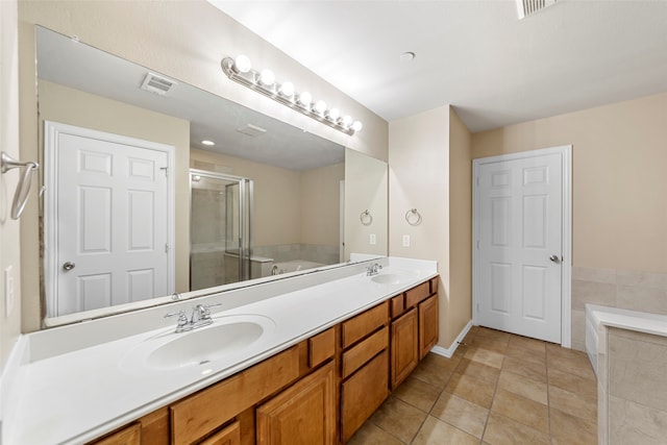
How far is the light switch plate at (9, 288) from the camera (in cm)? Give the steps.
Opposite edges: (9, 265), (9, 317)
True span: about 14.1 cm
Span in the image = 317 - 265 = 52 px
Focal length: about 260 px
Depth = focal length * true span / span in the image = 260 * 14.1 / 52 = 70.5 cm
